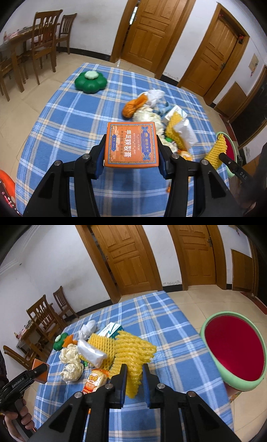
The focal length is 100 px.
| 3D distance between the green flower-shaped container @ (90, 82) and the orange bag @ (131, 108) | 131 mm |
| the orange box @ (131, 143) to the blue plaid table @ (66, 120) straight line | 170 mm |
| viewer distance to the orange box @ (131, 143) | 86 mm |
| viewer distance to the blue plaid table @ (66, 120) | 184 mm |
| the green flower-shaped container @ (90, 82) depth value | 249 mm |
